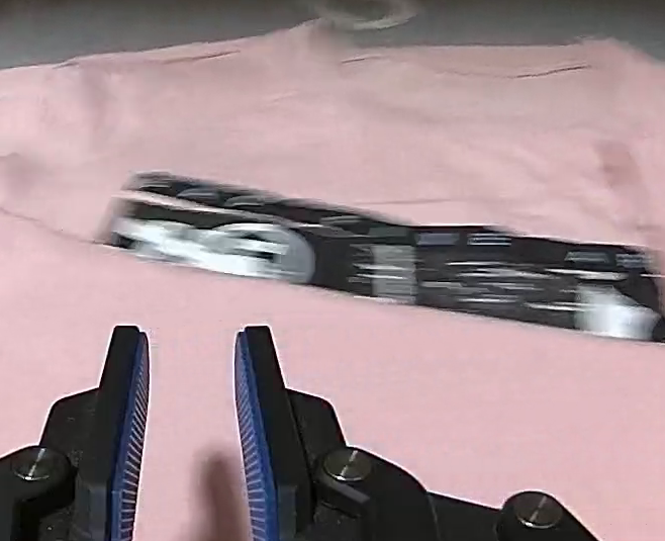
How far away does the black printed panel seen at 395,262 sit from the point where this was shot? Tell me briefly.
Close to 21.2 centimeters.

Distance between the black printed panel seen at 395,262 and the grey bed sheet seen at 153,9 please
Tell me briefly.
About 34.2 centimeters apart.

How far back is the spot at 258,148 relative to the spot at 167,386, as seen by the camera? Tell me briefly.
by 9.8 centimeters

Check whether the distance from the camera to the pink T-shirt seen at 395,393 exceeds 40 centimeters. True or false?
False

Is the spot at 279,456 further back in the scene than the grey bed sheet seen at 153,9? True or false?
False

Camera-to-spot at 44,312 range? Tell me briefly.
I'd say 19.5 centimeters.

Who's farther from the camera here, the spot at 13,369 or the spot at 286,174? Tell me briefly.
My answer is the spot at 286,174.

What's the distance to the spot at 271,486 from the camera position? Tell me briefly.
Estimated at 7.9 centimeters.

